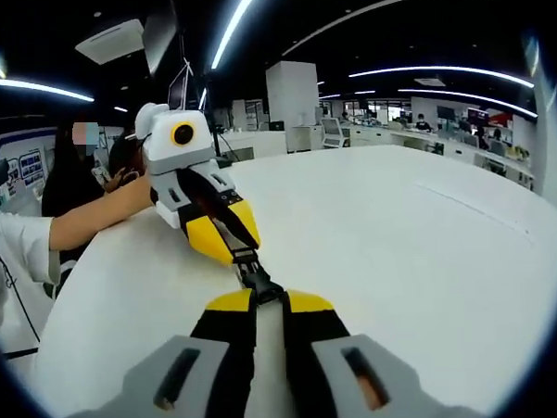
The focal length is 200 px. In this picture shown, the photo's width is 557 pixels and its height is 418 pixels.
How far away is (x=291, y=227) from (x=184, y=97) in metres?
0.68

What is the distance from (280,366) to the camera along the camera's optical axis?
8.1 centimetres

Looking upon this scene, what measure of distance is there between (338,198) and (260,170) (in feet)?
0.86

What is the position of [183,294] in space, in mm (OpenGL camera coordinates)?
(-76, -70, -135)

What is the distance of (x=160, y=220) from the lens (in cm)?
26.4

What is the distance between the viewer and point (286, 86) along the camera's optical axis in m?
4.07

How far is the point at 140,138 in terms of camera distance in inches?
6.95

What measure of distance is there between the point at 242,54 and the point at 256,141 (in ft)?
10.80

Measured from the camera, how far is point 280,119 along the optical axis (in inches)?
181.48

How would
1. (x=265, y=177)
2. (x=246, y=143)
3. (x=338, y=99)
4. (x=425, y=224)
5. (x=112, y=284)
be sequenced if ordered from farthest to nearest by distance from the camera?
(x=338, y=99), (x=246, y=143), (x=265, y=177), (x=425, y=224), (x=112, y=284)

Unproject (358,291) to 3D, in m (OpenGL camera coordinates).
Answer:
(0.062, -0.064, -0.132)

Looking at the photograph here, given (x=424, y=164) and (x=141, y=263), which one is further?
(x=424, y=164)

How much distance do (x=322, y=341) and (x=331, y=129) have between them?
3.48 m

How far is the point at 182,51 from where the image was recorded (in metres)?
0.63

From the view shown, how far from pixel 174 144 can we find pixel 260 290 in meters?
0.17

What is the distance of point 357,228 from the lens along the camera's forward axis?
21.7cm

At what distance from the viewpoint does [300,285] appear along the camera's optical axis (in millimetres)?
144

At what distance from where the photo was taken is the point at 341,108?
527.2 cm

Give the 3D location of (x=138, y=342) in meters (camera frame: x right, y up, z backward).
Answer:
(-0.096, -0.094, -0.085)

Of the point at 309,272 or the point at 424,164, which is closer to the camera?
the point at 309,272

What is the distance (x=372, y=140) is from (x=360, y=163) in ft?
8.05

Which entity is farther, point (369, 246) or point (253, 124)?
point (253, 124)

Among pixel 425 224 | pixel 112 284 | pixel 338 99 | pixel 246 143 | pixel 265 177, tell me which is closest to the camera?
pixel 112 284
